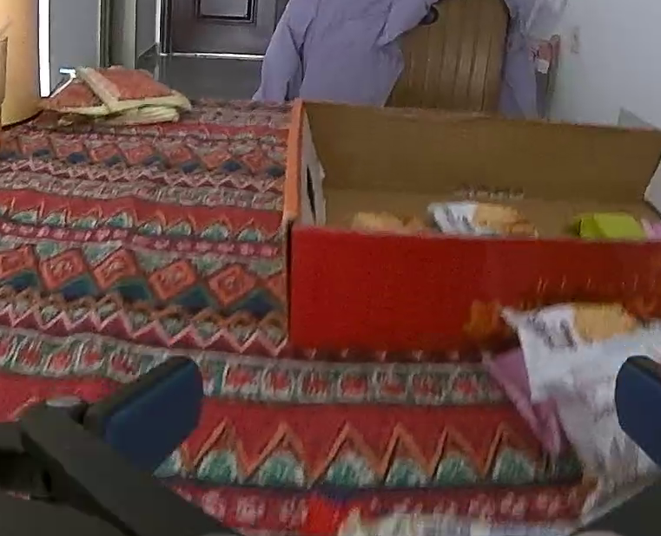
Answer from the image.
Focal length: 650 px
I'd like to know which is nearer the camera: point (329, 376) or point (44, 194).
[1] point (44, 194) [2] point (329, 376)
2
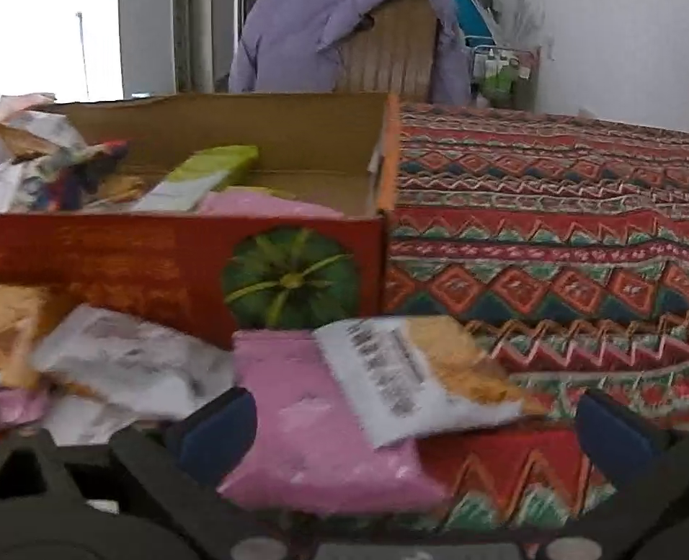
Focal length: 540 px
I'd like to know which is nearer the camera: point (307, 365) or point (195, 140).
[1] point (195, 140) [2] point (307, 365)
2
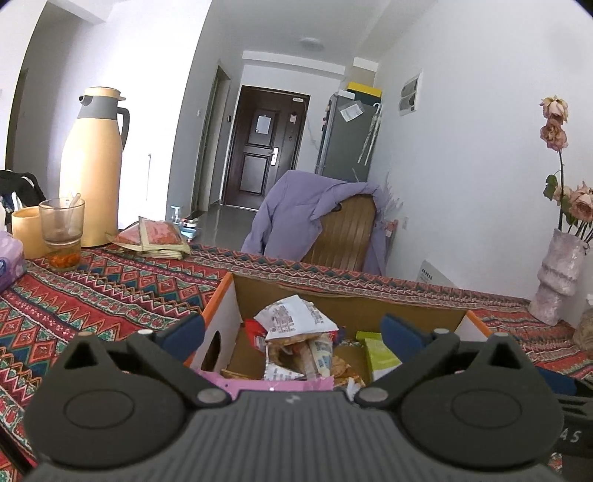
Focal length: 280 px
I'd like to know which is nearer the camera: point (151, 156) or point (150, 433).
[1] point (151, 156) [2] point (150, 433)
2
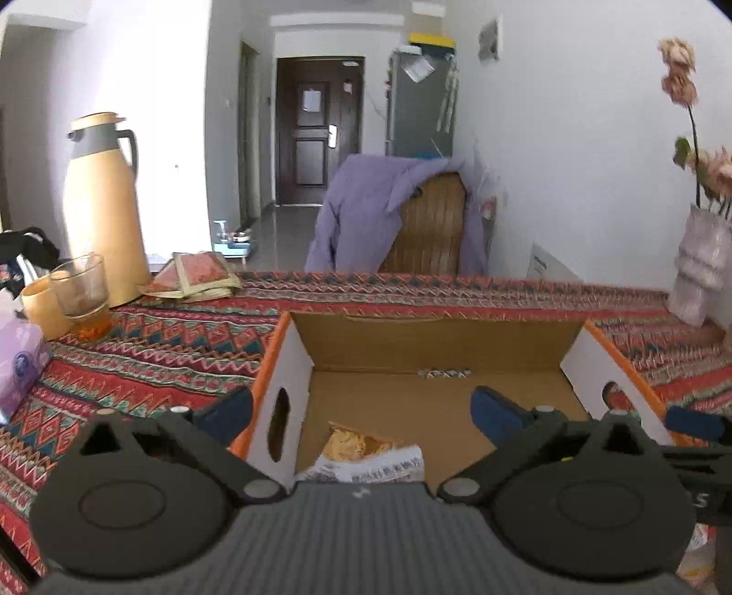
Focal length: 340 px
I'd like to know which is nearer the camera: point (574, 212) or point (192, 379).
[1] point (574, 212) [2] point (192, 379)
2
